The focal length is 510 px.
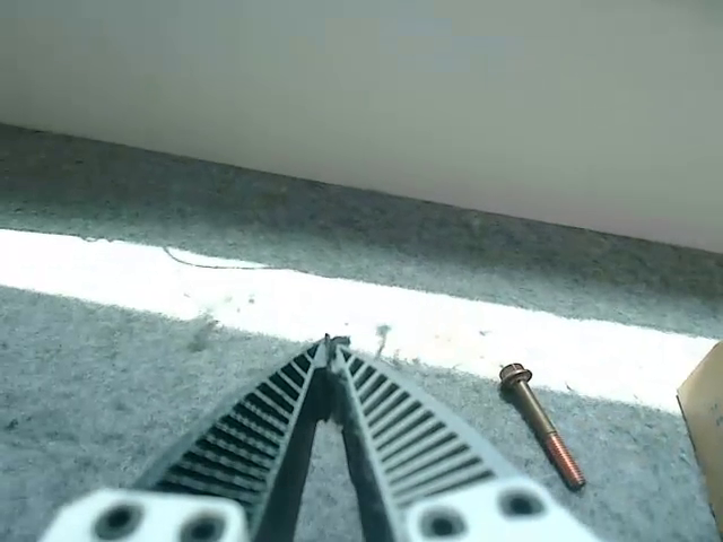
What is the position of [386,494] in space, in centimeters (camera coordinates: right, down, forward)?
(0.4, 3.6, 8.3)

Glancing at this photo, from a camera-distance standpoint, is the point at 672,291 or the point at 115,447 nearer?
the point at 115,447

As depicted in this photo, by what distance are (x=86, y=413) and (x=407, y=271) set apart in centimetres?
23.1

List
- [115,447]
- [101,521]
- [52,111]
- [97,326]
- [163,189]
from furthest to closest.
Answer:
[52,111]
[163,189]
[97,326]
[115,447]
[101,521]

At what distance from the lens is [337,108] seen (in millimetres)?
439

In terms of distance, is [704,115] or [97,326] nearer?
[97,326]

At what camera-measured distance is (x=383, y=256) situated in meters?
0.401

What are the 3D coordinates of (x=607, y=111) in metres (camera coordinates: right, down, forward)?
(0.208, -0.134, 0.433)

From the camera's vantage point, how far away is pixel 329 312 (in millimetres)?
338

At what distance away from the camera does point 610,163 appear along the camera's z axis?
1.513ft

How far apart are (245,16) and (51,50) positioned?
0.167 metres

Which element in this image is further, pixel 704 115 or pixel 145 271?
pixel 704 115

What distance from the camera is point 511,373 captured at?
11.92 inches

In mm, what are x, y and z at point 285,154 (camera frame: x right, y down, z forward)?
(-70, -106, 465)

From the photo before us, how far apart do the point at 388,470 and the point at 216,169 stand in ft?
1.354

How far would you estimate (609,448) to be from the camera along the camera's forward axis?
0.957 ft

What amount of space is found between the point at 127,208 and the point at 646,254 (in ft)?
1.502

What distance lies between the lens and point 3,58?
422 millimetres

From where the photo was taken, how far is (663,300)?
426 millimetres

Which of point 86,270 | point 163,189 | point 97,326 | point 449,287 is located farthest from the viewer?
point 163,189

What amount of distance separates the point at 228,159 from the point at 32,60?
6.89 inches

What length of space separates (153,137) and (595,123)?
1.276 feet

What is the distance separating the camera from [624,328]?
386mm
